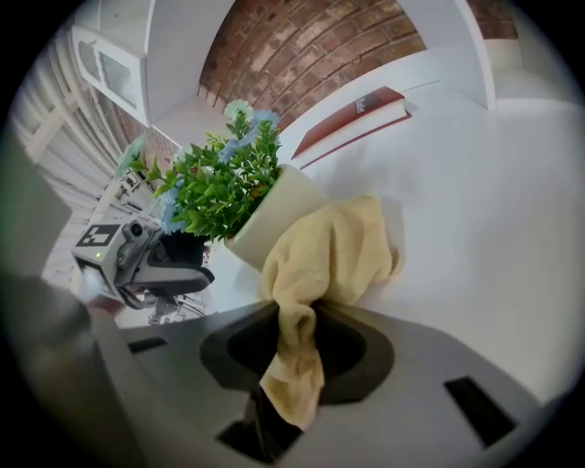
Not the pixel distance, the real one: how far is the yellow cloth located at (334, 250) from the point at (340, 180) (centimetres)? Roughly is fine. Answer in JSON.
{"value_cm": 13}
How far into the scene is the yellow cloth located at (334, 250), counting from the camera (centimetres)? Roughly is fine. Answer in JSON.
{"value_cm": 11}
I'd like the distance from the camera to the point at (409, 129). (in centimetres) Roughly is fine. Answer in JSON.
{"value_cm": 14}
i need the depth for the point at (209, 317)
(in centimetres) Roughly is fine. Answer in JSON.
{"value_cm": 6}
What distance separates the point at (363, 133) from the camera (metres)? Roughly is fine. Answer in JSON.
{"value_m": 0.21}
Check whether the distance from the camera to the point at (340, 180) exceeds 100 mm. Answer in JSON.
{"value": true}
